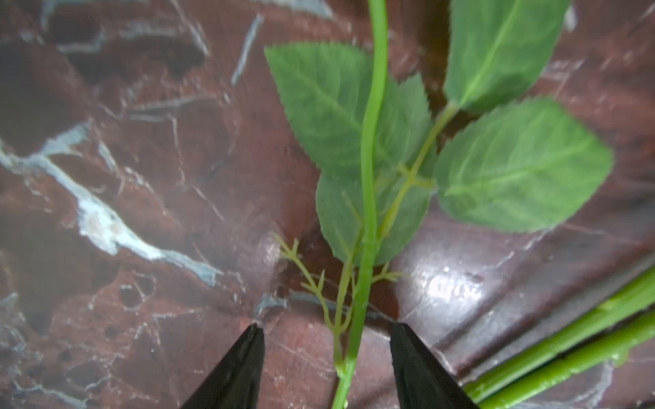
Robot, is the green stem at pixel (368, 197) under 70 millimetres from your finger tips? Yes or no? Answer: yes
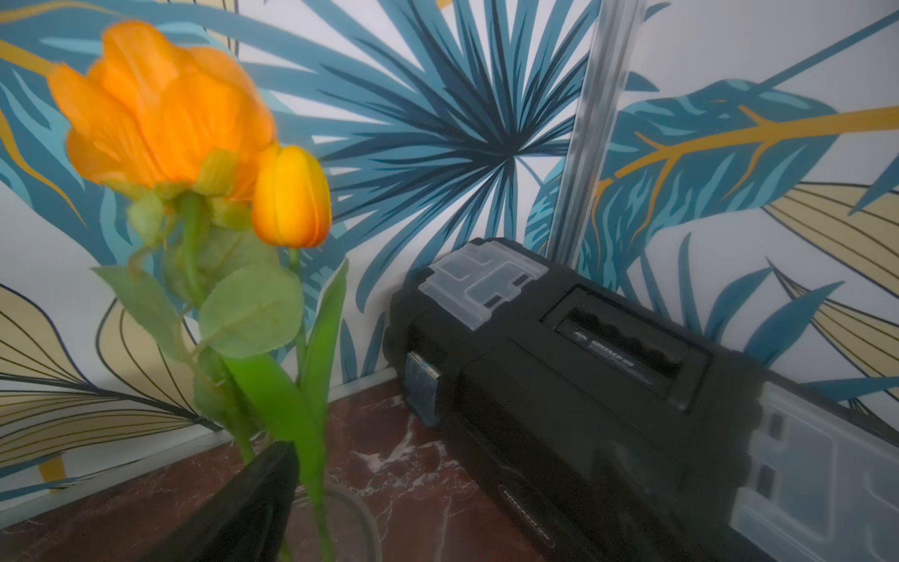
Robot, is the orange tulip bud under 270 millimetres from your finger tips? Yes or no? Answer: yes
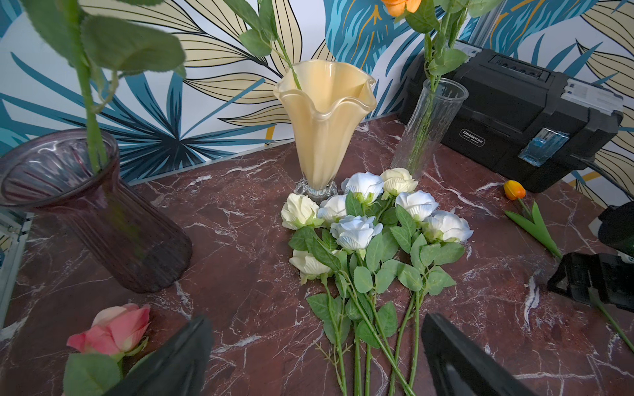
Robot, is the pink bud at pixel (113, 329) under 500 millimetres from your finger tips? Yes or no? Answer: yes
